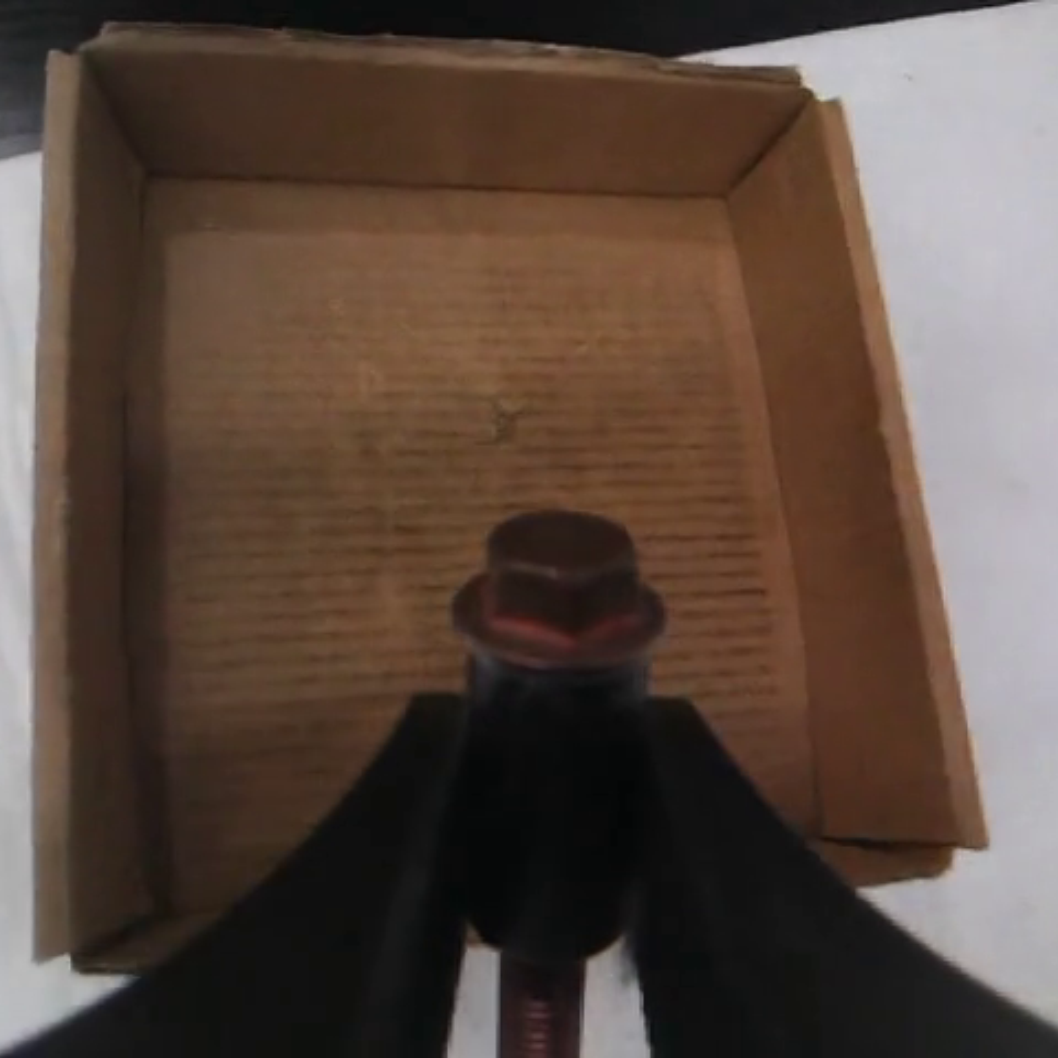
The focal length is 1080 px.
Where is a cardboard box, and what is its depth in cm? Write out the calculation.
Location: (93, 441)
Edge pixels: (35, 500), (921, 489)
Size in the image = √((921 - 35)² + (500 - 489)²) = 886 px
Physical size ≈ 15.5 cm
Depth = focal length · physical size / size in the image = 1080 · 15.5 / 886 = 18.9 cm
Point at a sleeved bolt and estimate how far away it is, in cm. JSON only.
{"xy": [558, 591], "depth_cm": 9.7}
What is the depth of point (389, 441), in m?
0.224
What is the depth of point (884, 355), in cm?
21.2
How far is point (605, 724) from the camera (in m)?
0.100
